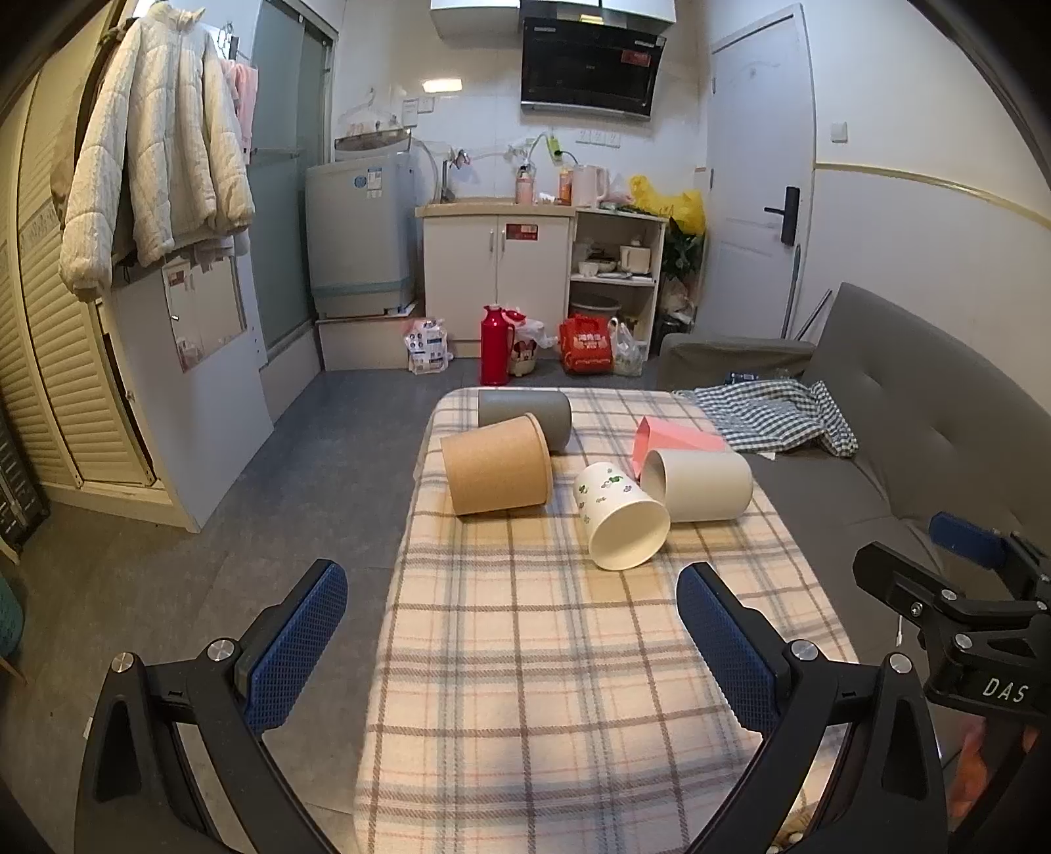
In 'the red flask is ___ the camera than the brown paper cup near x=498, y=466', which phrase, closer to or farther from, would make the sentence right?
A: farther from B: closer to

A: farther from

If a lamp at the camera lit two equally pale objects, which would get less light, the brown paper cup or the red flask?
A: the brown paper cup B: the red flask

B: the red flask

